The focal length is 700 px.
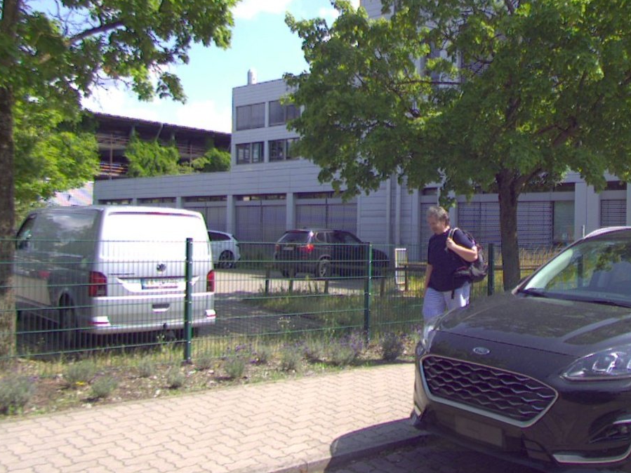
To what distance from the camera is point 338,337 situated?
29.4ft

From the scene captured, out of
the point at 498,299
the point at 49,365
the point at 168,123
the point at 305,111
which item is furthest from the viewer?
the point at 168,123

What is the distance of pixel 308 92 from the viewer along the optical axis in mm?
14228

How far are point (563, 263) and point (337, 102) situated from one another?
7.18 m

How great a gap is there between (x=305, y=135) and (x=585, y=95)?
17.4ft

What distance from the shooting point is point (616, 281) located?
609 centimetres

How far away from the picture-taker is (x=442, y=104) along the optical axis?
13.1m

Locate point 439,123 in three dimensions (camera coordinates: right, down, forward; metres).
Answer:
(1.98, -1.72, 10.87)

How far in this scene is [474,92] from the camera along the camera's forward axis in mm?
11166

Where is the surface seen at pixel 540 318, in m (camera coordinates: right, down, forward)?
(1.39, 0.49, 4.18)

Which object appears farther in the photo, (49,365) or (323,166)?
(323,166)

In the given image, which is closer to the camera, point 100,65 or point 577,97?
point 100,65

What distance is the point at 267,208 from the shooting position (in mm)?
36936

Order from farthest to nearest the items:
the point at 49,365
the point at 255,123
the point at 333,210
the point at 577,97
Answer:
the point at 255,123 > the point at 333,210 > the point at 577,97 > the point at 49,365

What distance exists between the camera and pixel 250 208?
1494 inches

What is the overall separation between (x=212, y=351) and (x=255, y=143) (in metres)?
60.1

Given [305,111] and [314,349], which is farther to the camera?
[305,111]

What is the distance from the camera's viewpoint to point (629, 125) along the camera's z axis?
425 inches

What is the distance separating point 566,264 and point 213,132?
73482 millimetres

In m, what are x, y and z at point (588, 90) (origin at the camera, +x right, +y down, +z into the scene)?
(4.69, -2.40, 11.60)

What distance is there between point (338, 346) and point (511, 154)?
12.6 feet

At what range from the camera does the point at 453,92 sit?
1156cm

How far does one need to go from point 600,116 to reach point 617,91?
86 cm
